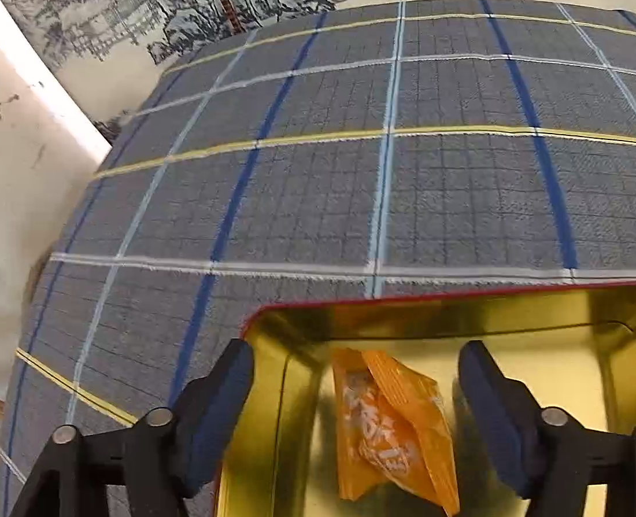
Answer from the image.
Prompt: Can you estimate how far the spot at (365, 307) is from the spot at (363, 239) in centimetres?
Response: About 7.7 centimetres.

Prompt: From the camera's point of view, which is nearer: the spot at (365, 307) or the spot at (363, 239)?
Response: The spot at (365, 307).

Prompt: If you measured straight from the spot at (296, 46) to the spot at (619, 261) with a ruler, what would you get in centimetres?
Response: About 38.1 centimetres.

